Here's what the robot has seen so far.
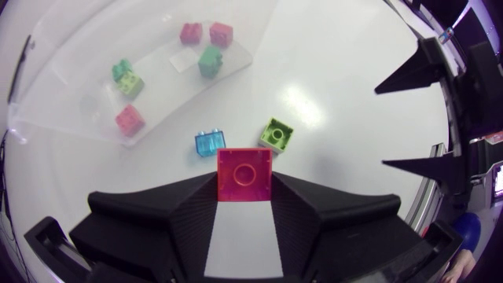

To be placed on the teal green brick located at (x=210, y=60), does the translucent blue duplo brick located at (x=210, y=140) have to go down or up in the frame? up
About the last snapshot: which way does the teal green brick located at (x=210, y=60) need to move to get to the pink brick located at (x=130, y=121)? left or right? left
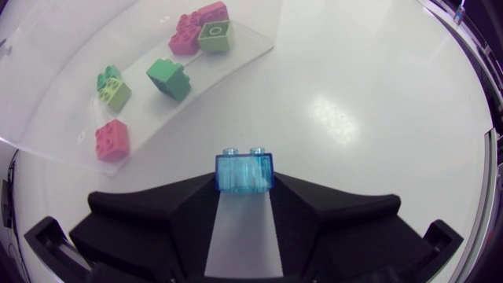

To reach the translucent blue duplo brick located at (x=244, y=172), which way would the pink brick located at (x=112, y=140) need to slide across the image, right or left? right
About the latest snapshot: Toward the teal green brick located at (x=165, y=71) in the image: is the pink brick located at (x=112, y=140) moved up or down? up
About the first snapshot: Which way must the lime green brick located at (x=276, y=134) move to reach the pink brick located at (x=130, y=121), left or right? left
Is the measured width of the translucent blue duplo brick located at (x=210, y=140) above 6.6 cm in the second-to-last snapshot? no
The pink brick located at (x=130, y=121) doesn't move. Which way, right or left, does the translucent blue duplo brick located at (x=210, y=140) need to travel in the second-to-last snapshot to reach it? left
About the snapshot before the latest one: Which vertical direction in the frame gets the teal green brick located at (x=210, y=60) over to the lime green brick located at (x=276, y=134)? down
